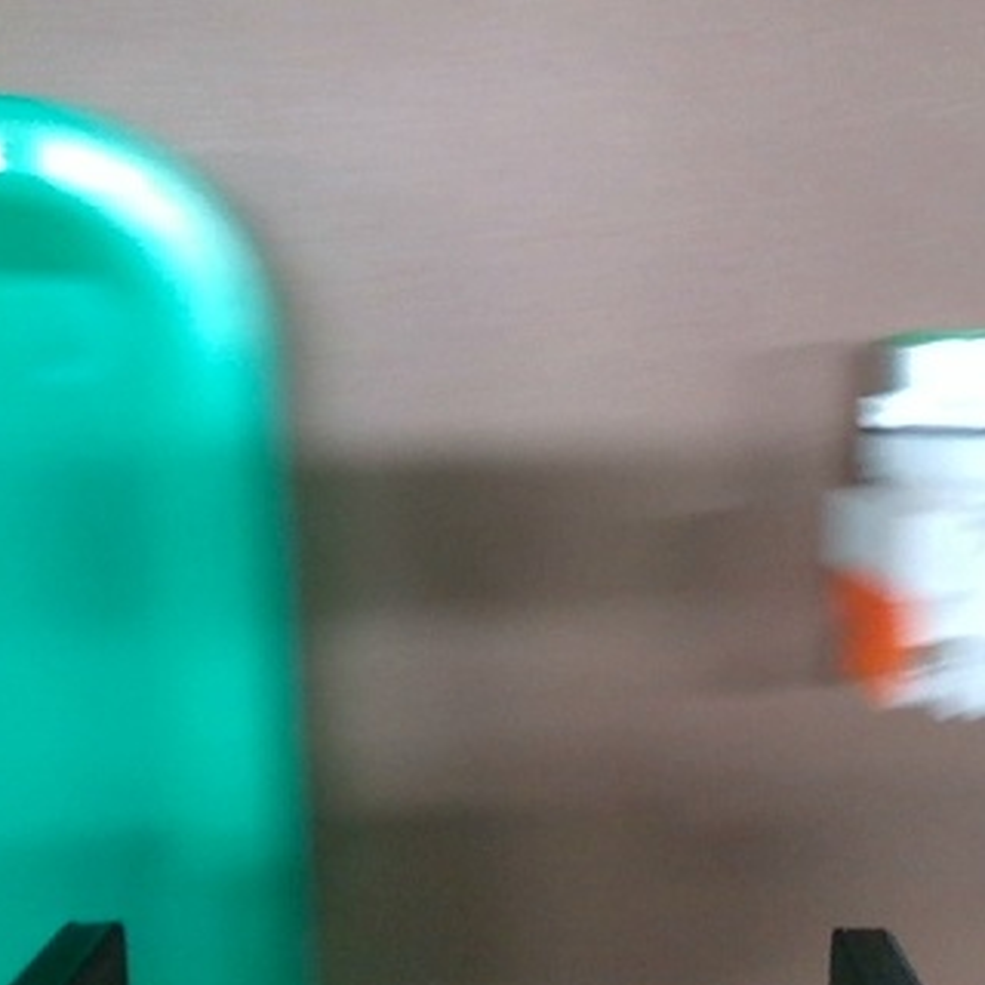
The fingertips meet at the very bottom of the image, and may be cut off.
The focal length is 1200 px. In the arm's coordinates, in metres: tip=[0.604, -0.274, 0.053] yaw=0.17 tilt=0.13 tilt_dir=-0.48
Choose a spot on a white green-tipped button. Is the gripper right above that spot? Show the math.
White green-tipped button: at (964, 537)
Spot straight below the gripper: (468, 781)
Gap right in the image: about 0.082 m
Gap up in the image: about 0.050 m
Image right, in the arm's axes = (cos(yaw), sin(yaw)) = (cos(0.17), sin(0.17)) = (0.986, 0.169)
Image up, in the arm's axes = (-sin(yaw), cos(yaw)) = (-0.169, 0.986)
Move = gap right * image right + gap up * image up = 0.082 * (0.986, 0.169) + 0.050 * (-0.169, 0.986) = (0.072, 0.063) m
Target = tip + move = (0.604, -0.274) + (0.072, 0.063) = (0.676, -0.211) m
Distance to move = sqrt(0.072^2 + 0.063^2) = 0.096 m
Lined up (within 0.02 m)? 0.096 >= 0.02, so no
